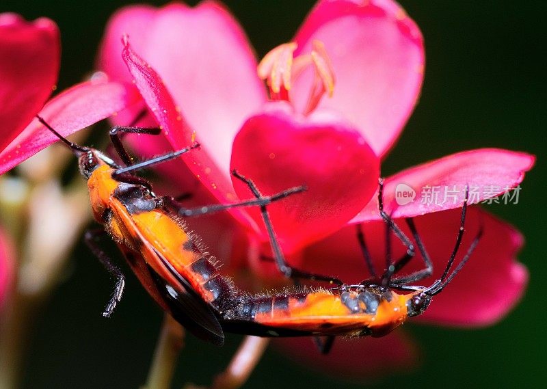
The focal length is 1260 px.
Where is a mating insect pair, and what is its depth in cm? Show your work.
Pixel: (216, 292)
Endpoints: (38, 117), (421, 312)
Apparent span = sqrt((421 - 38)**2 + (312 - 117)**2) = 430 px
Physical span ~ 2.3 cm
Distance from the camera = focal length * physical span / apparent span = 1260 * 2.3 / 430 = 6.7 cm
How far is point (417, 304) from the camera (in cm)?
7.1
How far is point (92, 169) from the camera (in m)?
0.071
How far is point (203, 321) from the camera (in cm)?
6.6
